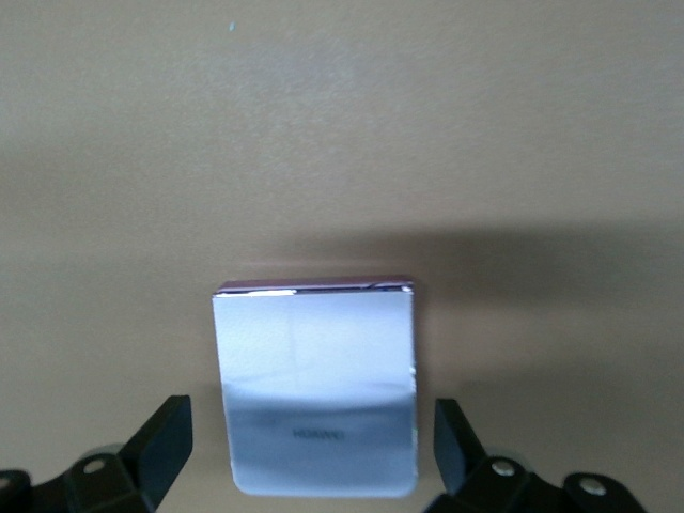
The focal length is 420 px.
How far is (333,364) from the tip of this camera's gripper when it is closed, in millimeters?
28

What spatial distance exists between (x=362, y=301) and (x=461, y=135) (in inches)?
2.73

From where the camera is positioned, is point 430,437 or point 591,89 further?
point 430,437

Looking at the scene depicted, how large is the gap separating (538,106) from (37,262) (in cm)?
21.3

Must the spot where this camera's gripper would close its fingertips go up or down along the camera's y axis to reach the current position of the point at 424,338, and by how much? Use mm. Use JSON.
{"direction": "up", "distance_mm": 28}

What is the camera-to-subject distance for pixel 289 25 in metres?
0.150

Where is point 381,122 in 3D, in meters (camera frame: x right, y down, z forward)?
(0.013, -0.050, 0.151)

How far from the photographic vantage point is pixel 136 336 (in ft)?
0.587

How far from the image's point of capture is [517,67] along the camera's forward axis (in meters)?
0.142

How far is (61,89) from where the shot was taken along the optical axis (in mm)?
166

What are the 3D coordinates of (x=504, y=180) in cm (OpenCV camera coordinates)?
(5.8, -2.8, 14.9)

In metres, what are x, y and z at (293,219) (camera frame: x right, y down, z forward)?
(-0.020, -0.015, 0.162)

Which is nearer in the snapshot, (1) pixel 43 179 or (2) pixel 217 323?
(2) pixel 217 323

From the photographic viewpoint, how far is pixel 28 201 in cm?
17.6

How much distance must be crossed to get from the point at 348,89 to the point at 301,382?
10.8 centimetres

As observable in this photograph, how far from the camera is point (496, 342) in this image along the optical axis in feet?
0.520

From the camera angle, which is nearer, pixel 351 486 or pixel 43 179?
pixel 351 486

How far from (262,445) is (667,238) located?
164 mm

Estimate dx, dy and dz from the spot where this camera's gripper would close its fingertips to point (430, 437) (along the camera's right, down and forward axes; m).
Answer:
(0.046, 0.013, 0.004)

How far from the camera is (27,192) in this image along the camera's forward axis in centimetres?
17.5

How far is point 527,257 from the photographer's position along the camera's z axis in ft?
0.498

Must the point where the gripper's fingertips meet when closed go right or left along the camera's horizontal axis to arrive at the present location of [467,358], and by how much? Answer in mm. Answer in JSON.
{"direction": "right", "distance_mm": 59}

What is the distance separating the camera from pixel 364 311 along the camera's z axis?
0.469ft

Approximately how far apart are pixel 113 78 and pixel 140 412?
14.2 centimetres

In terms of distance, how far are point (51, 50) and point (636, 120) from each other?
221mm
